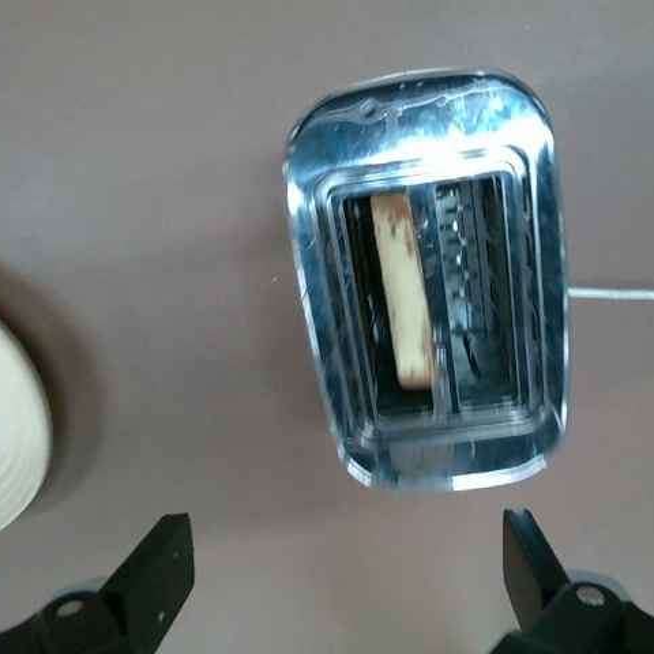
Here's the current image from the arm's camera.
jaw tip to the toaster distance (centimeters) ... 16.5
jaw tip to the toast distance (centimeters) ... 15.6
